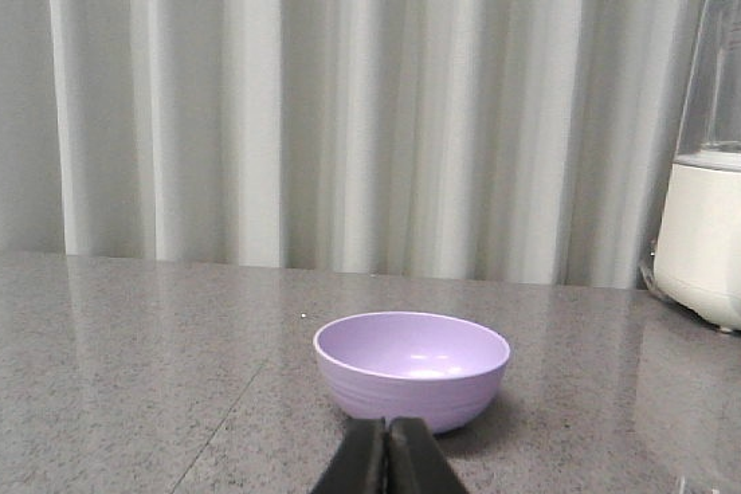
gap between jaw tips and the lavender bowl at 376,381 (centimetres)? Reply in plain English.
Roughly 27.0 cm.

